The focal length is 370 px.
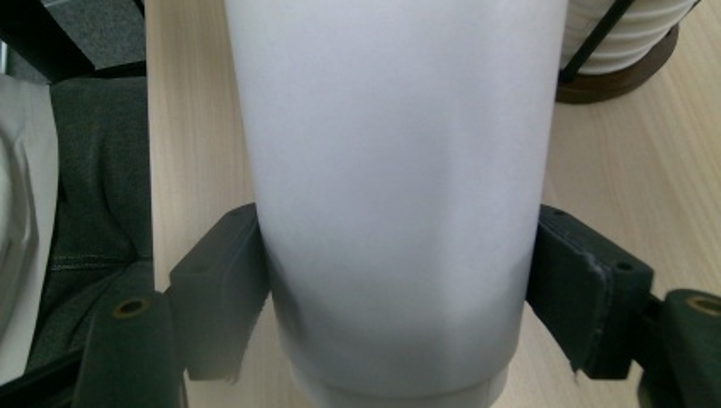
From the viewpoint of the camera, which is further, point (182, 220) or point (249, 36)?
point (182, 220)

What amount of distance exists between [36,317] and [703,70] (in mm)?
485

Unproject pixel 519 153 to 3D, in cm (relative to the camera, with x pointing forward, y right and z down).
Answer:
(6.1, 2.6, -0.8)

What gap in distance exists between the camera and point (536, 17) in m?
0.053

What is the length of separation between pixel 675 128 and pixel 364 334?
9.18 inches

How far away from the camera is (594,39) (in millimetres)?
174

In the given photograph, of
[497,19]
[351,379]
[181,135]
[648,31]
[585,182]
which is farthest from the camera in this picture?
[181,135]

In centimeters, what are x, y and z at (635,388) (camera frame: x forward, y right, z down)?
(17.6, 13.2, 8.9)

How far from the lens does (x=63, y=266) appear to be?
30.3 centimetres

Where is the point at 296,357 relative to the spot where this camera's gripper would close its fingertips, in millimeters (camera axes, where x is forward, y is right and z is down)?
(-29, -23, 28)

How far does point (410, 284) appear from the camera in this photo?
0.214 feet

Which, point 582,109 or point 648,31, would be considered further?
point 582,109

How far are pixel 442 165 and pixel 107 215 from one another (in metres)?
0.356

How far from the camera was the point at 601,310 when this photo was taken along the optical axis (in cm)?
6.6

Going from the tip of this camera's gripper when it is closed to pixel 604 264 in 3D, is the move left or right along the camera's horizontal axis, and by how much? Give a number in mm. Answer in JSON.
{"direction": "right", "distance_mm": 35}

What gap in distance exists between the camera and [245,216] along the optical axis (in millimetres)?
85

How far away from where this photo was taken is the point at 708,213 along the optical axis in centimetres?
19.4

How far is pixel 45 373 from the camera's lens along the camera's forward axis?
0.055 m

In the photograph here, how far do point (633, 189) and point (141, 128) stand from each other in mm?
372

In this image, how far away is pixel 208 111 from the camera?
238 mm

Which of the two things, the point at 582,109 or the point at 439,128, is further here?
the point at 582,109

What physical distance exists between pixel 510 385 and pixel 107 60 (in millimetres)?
1306

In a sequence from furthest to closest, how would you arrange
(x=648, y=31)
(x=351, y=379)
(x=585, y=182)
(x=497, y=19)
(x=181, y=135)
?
(x=181, y=135) > (x=585, y=182) > (x=648, y=31) > (x=351, y=379) > (x=497, y=19)

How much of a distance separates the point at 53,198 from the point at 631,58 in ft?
1.378

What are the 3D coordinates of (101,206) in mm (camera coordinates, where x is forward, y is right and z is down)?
(320, -226, 3)

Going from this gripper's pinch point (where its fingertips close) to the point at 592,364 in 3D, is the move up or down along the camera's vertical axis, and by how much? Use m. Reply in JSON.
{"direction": "down", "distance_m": 0.024}

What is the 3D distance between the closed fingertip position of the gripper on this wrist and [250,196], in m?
0.132
